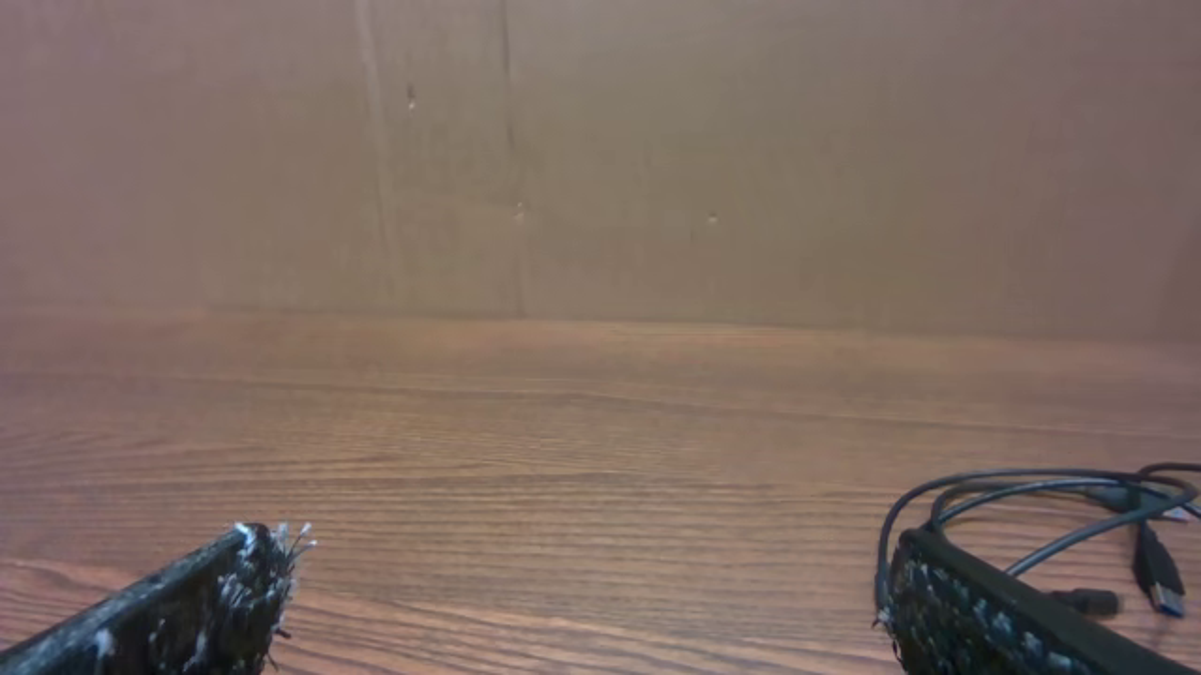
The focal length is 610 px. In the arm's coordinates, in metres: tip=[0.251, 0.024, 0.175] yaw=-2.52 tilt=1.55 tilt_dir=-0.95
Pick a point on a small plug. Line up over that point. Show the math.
Small plug: at (1156, 574)
Going straight down, the gripper lands: below the image
Offset right in the image ≈ 0.287 m
Offset up in the image ≈ 0.161 m
Image right, in the arm's axes = (cos(yaw), sin(yaw)) = (cos(-2.52), sin(-2.52)) = (-0.813, -0.582)
Image up, in the arm's axes = (-sin(yaw), cos(yaw)) = (0.582, -0.813)
Move = offset right * image right + offset up * image up = 0.287 * (-0.813, -0.582) + 0.161 * (0.582, -0.813) = (-0.140, -0.298) m
Target = tip + move = (0.251, 0.024) + (-0.140, -0.298) = (0.111, -0.274) m
Length of the move = sqrt((-0.140)^2 + (-0.298)^2) = 0.329 m
Lined up to begin with (within 0.02 m)? 0.329 >= 0.02, so no
